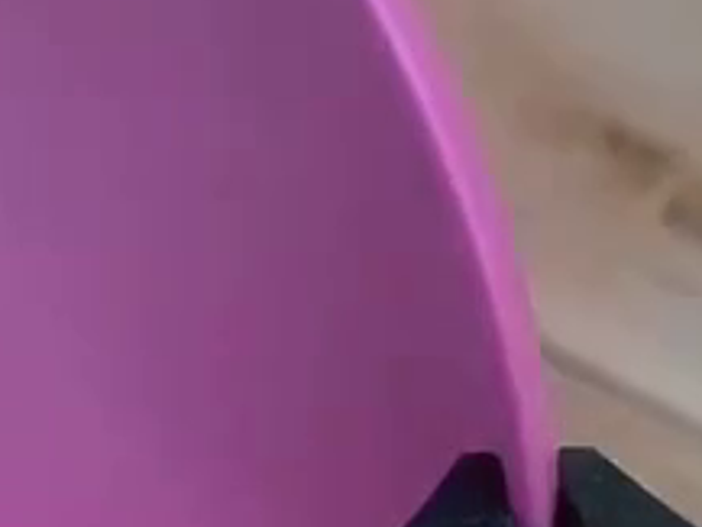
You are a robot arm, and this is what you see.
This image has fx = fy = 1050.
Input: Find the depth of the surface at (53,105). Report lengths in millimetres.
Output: About 144 millimetres
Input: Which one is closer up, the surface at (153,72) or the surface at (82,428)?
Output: The surface at (153,72)
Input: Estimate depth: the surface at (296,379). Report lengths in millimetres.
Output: About 129 millimetres
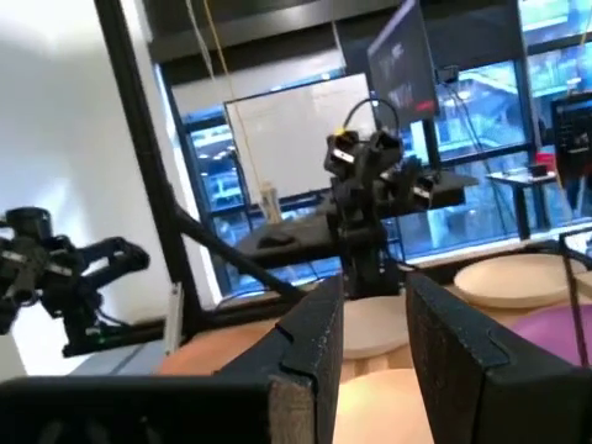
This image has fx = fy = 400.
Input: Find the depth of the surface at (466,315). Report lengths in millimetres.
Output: About 76 millimetres
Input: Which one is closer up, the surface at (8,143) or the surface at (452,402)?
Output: The surface at (452,402)
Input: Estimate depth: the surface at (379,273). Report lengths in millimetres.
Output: About 755 millimetres
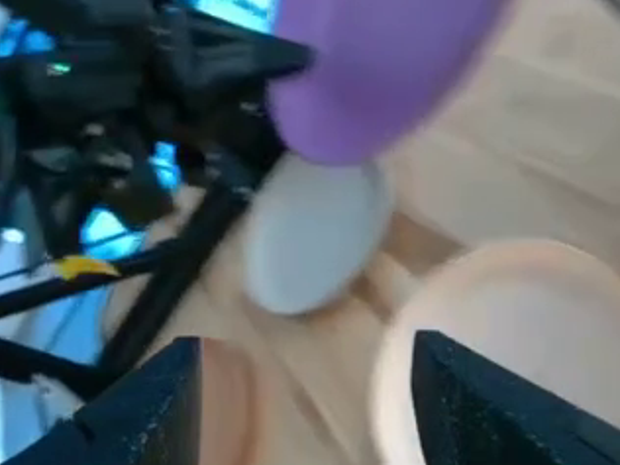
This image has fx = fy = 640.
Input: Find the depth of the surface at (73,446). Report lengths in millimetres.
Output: About 64 millimetres
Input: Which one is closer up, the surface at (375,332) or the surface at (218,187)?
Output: The surface at (375,332)
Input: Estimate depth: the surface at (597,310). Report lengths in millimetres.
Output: About 389 millimetres
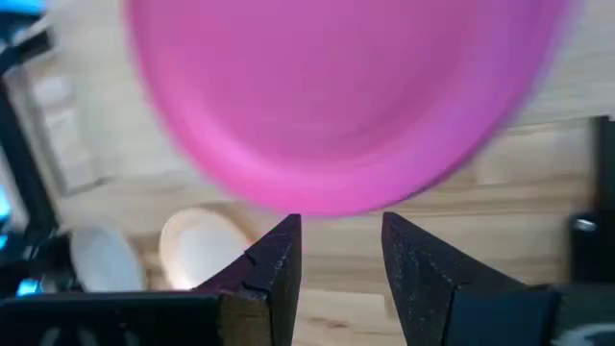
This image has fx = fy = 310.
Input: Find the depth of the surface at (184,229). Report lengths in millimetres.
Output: About 485 millimetres
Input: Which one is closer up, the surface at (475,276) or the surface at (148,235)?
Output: The surface at (475,276)
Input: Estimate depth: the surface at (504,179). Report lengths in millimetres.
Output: About 296 millimetres
